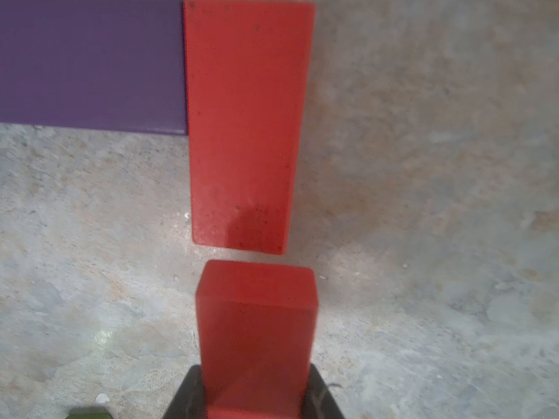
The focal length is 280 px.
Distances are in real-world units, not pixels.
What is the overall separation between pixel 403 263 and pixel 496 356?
55 mm

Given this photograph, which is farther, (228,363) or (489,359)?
(489,359)

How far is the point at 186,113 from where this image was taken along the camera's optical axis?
73 millimetres

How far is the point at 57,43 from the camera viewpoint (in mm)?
66

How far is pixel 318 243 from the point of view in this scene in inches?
4.13

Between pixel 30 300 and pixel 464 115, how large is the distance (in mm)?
188

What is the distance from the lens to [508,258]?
0.103 m

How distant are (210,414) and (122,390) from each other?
0.299ft

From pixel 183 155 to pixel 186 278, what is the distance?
0.156ft

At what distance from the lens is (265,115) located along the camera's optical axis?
0.236ft

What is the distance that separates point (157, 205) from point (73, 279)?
0.193ft

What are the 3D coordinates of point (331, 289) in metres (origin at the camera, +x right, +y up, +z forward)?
(0.019, -0.029, 0.112)

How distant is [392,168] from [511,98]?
0.034 m

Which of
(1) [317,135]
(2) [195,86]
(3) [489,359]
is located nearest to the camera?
(2) [195,86]

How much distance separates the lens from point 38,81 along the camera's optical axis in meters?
0.070

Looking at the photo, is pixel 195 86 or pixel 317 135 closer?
pixel 195 86

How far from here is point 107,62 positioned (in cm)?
6.8

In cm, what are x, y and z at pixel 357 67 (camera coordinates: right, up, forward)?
(2.2, 3.8, 8.4)

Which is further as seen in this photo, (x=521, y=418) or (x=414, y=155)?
(x=521, y=418)

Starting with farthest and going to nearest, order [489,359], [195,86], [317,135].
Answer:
[489,359] > [317,135] > [195,86]

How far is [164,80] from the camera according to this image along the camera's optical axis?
0.228 ft

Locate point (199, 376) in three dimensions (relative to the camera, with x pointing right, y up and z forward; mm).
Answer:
(-24, -46, 82)

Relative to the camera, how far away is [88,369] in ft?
0.457
